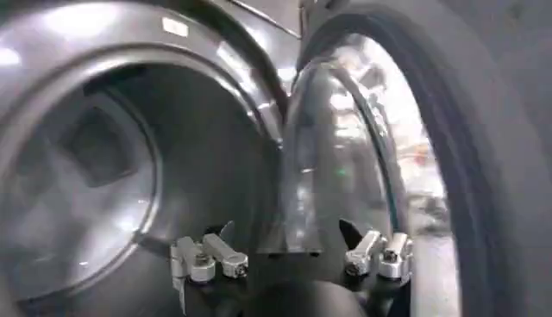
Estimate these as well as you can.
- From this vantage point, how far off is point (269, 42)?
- 51.0cm
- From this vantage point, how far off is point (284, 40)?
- 54.4cm
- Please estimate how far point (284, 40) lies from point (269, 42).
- 4.7cm
